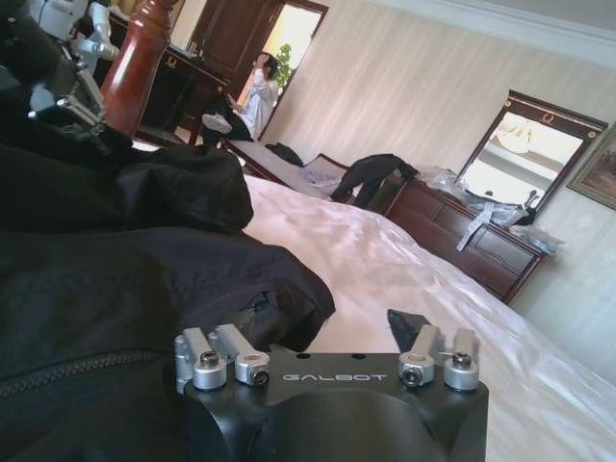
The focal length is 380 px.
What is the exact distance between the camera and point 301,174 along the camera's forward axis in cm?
375.5

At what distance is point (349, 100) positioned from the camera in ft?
13.399

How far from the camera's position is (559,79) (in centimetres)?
300.6

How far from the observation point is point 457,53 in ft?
11.393

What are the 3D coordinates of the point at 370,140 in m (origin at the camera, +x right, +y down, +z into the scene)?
(0.684, -0.967, 3.899)

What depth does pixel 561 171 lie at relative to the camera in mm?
2901

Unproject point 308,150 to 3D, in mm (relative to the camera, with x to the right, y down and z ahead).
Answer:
(52, -948, 4319)

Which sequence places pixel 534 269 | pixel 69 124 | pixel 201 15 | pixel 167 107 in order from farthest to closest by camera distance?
1. pixel 201 15
2. pixel 167 107
3. pixel 534 269
4. pixel 69 124

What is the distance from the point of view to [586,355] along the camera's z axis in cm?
274.5

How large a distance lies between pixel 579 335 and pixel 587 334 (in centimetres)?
4.8

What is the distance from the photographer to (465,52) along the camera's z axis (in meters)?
3.434

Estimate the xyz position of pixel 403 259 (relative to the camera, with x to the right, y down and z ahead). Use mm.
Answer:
(289, 75, 1093)

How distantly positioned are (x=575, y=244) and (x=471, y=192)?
87.2 cm

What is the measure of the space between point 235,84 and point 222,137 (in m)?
1.520

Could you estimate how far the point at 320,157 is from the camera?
412.1cm

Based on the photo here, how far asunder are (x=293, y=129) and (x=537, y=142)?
2.542 m

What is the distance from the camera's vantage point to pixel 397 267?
0.946 metres

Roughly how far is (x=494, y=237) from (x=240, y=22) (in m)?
3.952

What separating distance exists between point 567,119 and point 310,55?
2.794 metres

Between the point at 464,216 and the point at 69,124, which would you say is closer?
the point at 69,124

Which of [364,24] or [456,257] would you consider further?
[364,24]

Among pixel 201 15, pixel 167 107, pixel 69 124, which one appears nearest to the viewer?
pixel 69 124

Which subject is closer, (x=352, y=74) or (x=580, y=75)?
(x=580, y=75)
